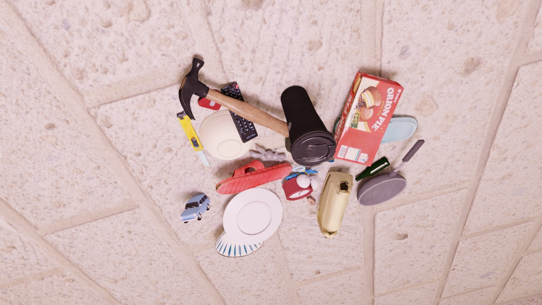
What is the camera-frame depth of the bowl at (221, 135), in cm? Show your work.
Edge pixels: (207, 117), (237, 158)
Actual size parallel to the image plane ~ 13.8 cm
Apparent size = sqrt((237 - 207)**2 + (158 - 117)**2) = 51 px
Focal length ~ 390 px
Distance = focal length * actual size / apparent size = 390 * 13.8 / 51 = 105.5 cm
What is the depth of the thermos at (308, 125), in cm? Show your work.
Edge pixels: (284, 90), (326, 161)
Actual size parallel to the image plane ~ 20.2 cm
Apparent size = sqrt((326 - 284)**2 + (161 - 90)**2) = 82 px
Distance = focal length * actual size / apparent size = 390 * 20.2 / 82 = 96.1 cm
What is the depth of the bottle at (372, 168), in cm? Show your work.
Edge pixels: (355, 180), (388, 160)
Actual size parallel to the image plane ~ 12.7 cm
Apparent size = sqrt((388 - 355)**2 + (180 - 160)**2) = 39 px
Distance = focal length * actual size / apparent size = 390 * 12.7 / 39 = 127.0 cm
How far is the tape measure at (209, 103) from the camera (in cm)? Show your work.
Edge pixels: (197, 100), (219, 108)
Actual size parallel to the image plane ~ 5.9 cm
Apparent size = sqrt((219 - 197)**2 + (108 - 100)**2) = 23 px
Distance = focal length * actual size / apparent size = 390 * 5.9 / 23 = 100.0 cm
